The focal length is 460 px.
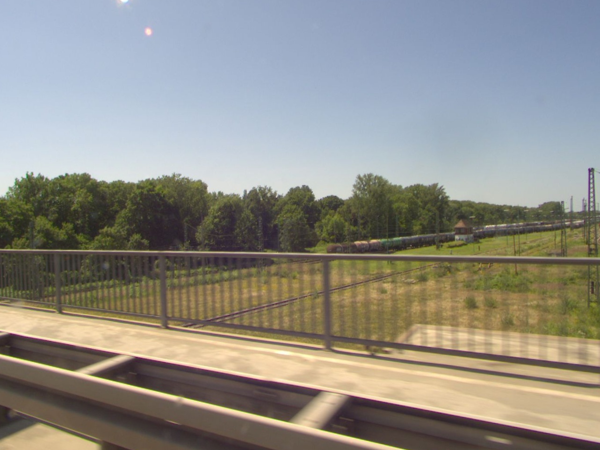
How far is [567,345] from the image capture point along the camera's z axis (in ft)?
114

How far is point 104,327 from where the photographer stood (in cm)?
4373

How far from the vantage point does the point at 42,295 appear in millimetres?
7101

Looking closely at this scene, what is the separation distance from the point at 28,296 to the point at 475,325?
42940 mm

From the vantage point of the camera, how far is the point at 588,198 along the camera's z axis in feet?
163

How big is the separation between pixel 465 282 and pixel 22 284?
248 feet

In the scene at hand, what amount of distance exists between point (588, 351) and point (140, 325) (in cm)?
3701

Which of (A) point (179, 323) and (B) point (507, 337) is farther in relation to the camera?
(A) point (179, 323)

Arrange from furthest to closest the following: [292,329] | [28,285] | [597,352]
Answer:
[292,329] > [597,352] > [28,285]

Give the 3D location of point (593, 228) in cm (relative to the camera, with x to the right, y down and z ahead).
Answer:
(2911, 42, 4984)

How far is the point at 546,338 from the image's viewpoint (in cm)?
3640

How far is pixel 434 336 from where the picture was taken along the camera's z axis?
40338mm

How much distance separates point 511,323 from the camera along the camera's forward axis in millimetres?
44266

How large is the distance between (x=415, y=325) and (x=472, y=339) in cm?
581

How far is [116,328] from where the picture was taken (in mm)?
43356

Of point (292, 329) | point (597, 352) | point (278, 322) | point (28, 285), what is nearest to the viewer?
point (28, 285)

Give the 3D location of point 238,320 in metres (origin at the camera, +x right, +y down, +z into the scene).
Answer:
(-6.42, 9.53, 46.98)

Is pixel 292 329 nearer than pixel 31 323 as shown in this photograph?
No

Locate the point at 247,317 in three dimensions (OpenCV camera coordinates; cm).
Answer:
(-572, 955, 4869)

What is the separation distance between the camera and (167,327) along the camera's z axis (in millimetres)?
45198

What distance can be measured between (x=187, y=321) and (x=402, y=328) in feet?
71.1

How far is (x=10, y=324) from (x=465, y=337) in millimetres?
38905

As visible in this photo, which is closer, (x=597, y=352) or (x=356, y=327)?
(x=597, y=352)
